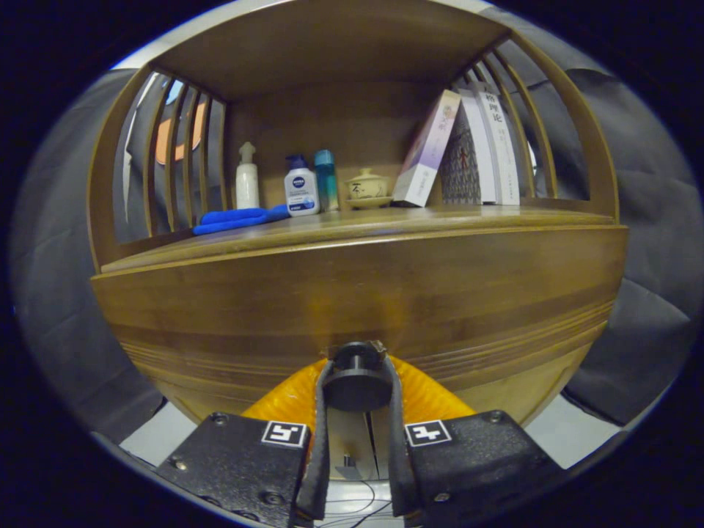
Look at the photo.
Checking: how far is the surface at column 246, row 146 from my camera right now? Approximately 16.9 inches
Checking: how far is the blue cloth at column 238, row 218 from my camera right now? Approximately 14.6 inches
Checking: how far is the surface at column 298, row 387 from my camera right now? Approximately 3.9 inches
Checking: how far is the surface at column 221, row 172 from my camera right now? Approximately 17.1 inches
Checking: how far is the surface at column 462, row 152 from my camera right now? Approximately 12.9 inches
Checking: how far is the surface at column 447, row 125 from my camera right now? Approximately 11.5 inches
